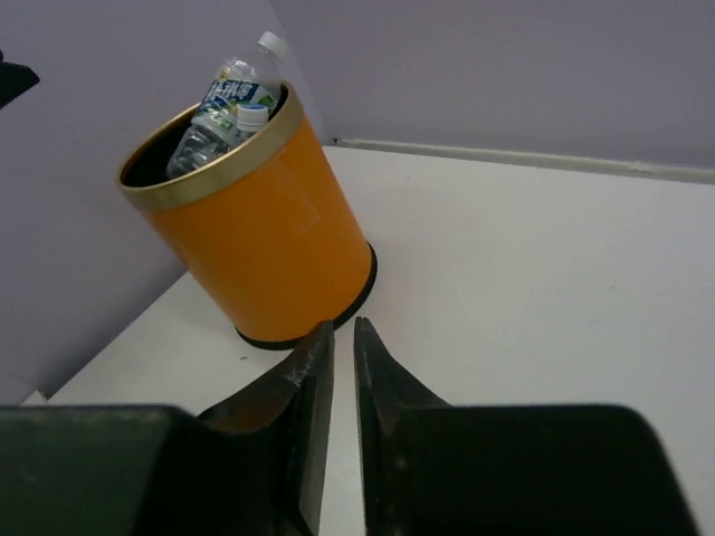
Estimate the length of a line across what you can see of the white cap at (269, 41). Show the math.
Real size ≈ 3.2 cm
Endpoints: (261, 35), (285, 52)
Size in the image = √((285 - 261)² + (52 - 35)²) = 29 px
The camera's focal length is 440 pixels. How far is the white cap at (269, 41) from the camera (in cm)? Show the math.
Depth = focal length · real size / size in the image = 440 · 3.2 / 29 = 48.6 cm
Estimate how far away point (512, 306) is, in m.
0.496
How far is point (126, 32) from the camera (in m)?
0.664
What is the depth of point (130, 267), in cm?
75.3
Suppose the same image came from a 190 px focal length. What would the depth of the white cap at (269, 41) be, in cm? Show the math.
Depth = focal length · real size / size in the image = 190 · 3.2 / 29 = 21.0 cm
